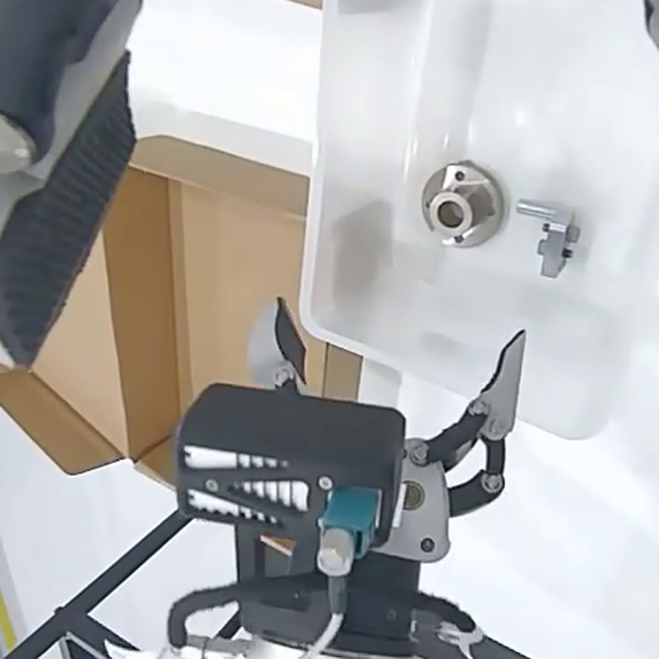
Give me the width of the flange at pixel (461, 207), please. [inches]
1.9 inches

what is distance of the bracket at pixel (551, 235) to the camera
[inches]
15.9 inches

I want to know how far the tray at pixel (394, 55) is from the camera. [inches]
15.6 inches

